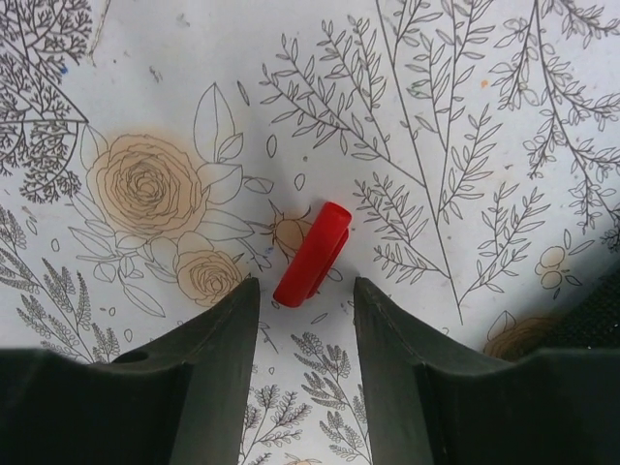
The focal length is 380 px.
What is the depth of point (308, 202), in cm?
13.7
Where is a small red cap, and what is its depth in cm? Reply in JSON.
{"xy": [315, 242], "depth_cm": 13.4}
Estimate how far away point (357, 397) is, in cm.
17.7
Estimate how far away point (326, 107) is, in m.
0.12
